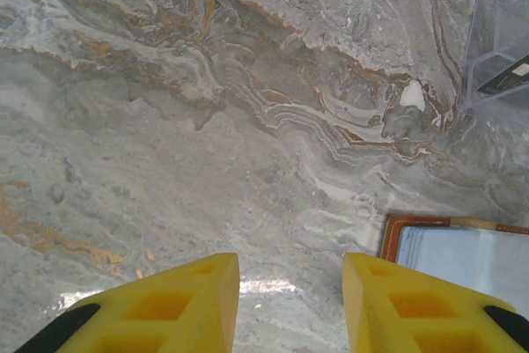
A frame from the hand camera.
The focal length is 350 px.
Input: For a straight-on approach to the dark card at (518, 76), what lateral and vertical repositioning does the gripper need first (cm)? Answer in JSON. Positive means right and down.
Output: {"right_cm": 13.4, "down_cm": -2.0}
Input: fingers to the wallet at (480, 252) how far
(in cm) Answer in JSON.
Output: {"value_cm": 20.8}
Input: How far forward must the end effector still travel before its fingertips draw even with the dark card at (518, 76) (cm)? Answer in JSON.
Output: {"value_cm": 13.0}
